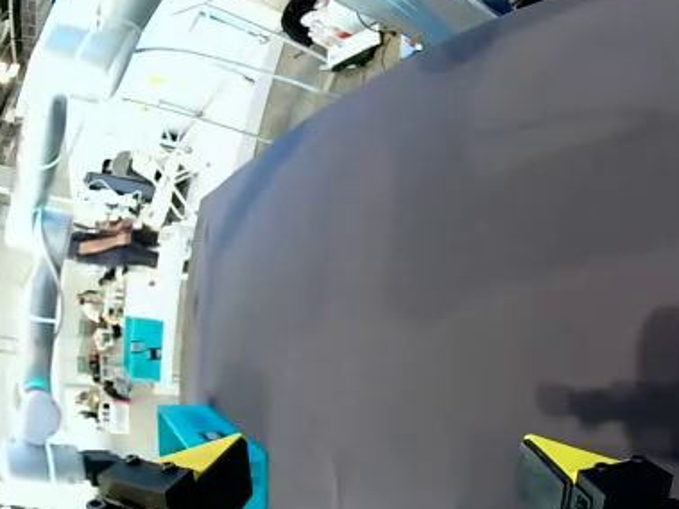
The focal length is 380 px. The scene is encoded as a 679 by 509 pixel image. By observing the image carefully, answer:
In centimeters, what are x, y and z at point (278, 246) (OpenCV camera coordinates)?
(-11.6, -1.6, 71.4)

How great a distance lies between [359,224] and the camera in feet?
1.747

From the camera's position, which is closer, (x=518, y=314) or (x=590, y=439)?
(x=590, y=439)

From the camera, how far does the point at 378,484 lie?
1.323 feet

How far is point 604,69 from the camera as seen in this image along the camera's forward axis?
0.283m

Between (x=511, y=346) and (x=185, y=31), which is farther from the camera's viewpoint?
(x=185, y=31)

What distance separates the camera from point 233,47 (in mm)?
3235

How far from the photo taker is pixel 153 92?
354.4 centimetres

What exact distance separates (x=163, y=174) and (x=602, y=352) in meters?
4.826

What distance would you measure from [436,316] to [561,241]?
0.517ft

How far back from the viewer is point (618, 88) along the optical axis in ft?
0.881

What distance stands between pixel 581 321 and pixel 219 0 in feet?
11.845

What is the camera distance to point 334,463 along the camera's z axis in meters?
0.476

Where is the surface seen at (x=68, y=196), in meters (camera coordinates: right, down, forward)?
(-4.556, -1.107, 5.129)

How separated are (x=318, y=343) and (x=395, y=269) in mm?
179

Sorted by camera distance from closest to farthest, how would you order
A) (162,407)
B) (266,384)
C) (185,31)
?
(266,384), (162,407), (185,31)

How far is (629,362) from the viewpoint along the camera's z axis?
226mm

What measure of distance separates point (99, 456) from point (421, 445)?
710mm

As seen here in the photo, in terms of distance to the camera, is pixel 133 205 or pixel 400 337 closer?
pixel 400 337

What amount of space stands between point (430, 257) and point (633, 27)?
36.0cm

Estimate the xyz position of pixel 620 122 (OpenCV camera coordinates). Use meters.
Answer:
(0.253, -0.133, 0.265)

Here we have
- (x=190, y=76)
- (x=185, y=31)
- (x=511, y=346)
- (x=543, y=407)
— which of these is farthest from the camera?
(x=190, y=76)

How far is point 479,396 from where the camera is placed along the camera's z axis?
0.331 metres
